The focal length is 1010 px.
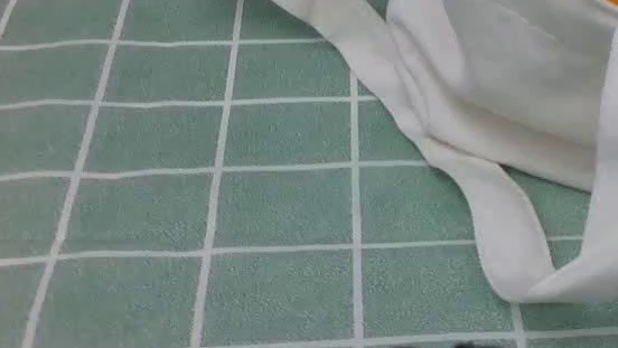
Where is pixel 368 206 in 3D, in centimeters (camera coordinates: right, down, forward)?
(1.9, 1.0, 32.4)

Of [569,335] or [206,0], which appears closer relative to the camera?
[569,335]

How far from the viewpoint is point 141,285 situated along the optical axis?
304mm

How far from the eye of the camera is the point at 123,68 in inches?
15.08

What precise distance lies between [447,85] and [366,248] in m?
0.059

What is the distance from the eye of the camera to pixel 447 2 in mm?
294

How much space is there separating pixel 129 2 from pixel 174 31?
28 mm

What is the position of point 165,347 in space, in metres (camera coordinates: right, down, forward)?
(-0.039, 0.048, 0.287)

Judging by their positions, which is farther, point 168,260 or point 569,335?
point 168,260

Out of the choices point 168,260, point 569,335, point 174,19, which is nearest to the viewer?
point 569,335

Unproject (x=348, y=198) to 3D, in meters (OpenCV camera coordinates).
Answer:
(0.013, 0.008, 0.327)

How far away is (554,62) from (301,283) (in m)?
0.099

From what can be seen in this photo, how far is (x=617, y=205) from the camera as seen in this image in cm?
24.5

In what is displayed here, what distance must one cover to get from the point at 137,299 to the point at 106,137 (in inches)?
2.96

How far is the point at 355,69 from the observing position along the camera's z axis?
1.216ft

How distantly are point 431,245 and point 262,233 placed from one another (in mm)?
53

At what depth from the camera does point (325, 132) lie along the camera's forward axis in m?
0.352

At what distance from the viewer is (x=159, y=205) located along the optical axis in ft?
1.078

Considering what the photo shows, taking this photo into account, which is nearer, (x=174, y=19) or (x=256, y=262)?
(x=256, y=262)

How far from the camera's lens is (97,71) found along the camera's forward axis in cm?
38.2

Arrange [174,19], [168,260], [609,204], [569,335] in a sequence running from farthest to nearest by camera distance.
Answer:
[174,19]
[168,260]
[569,335]
[609,204]

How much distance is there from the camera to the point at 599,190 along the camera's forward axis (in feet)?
0.814

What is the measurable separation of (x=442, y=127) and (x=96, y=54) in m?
0.138
